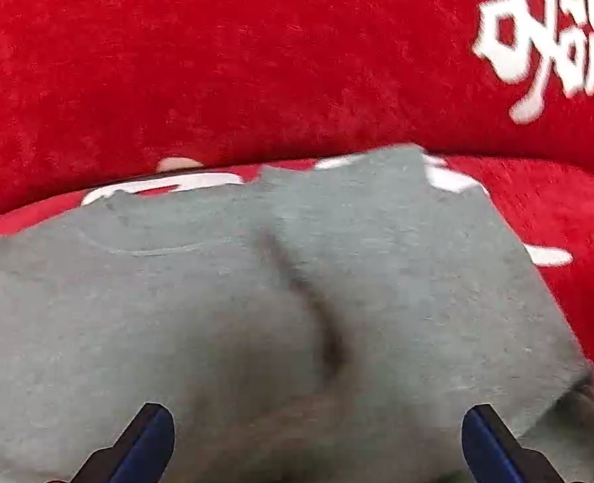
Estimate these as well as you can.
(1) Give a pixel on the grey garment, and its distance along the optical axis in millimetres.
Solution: (207, 347), 180 mm
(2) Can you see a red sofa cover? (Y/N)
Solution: Y.
